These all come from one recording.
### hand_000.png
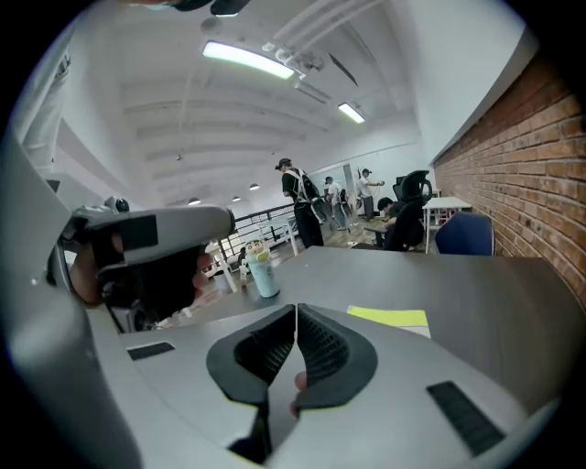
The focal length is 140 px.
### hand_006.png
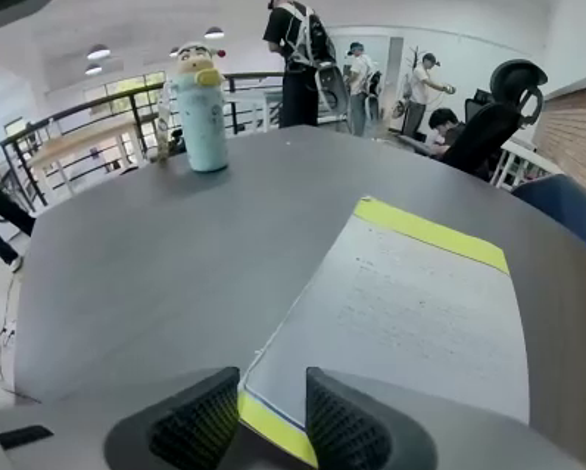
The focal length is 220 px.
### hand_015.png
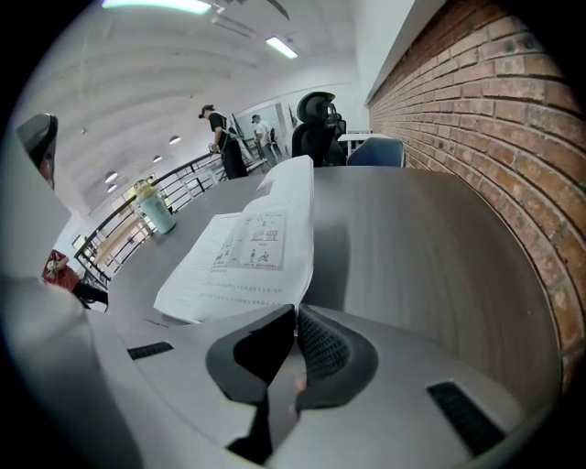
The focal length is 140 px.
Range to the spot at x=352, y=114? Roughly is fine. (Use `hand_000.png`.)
9 feet.
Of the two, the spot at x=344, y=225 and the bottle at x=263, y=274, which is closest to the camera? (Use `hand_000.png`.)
The bottle at x=263, y=274.
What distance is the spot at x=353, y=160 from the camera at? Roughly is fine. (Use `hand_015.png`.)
3 feet.
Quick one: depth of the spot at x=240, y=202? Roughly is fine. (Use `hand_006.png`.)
1 foot.
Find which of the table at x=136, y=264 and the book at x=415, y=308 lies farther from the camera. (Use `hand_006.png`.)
The table.
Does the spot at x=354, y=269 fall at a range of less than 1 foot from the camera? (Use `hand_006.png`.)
Yes.
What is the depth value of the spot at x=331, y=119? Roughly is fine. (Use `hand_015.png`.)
2 feet.
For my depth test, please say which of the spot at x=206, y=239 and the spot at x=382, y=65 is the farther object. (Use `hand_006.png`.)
The spot at x=382, y=65.
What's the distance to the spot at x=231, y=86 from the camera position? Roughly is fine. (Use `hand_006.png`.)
10 feet.
